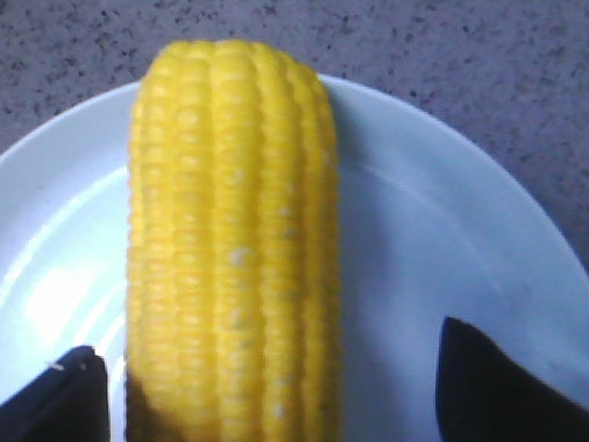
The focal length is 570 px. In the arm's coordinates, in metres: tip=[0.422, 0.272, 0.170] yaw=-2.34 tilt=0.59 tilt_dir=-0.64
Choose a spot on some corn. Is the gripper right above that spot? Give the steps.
Corn: pixel (234, 420)
Going straight down, the gripper lands at: (279, 384)
Gap right in the image ≈ -0.008 m
Gap up in the image ≈ -0.006 m
Image right, in the arm's axes = (cos(yaw), sin(yaw)) = (cos(-2.34), sin(-2.34)) = (-0.696, -0.718)
Image up, in the arm's axes = (-sin(yaw), cos(yaw)) = (0.718, -0.696)
Move = gap right × image right + gap up × image up = -0.008 × (-0.696, -0.718) + (-0.006) × (0.718, -0.696) = (0.001, 0.010) m
Target = tip + move = (0.422, 0.272) + (0.001, 0.010) = (0.423, 0.282) m
Length of the move = √(0.001² + 0.010²) = 0.010 m
Lined up (within 0.02 m)? 0.010 < 0.02, so yes
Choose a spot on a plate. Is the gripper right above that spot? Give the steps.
Plate: pixel (14, 281)
Going straight down, the gripper lands at: (279, 384)
Gap right in the image ≈ -0.077 m
Gap up in the image ≈ 0.028 m
Image right, in the arm's axes = (cos(yaw), sin(yaw)) = (cos(-2.34), sin(-2.34)) = (-0.696, -0.718)
Image up, in the arm's axes = (-sin(yaw), cos(yaw)) = (0.718, -0.696)
Move = gap right × image right + gap up × image up = -0.077 × (-0.696, -0.718) + 0.028 × (0.718, -0.696) = (0.074, 0.036) m
Target = tip + move = (0.422, 0.272) + (0.074, 0.036) = (0.496, 0.308) m
Length of the move = √(0.074² + 0.036²) = 0.082 m
Lined up (within 0.02 m)? 0.082 ≥ 0.02, so no
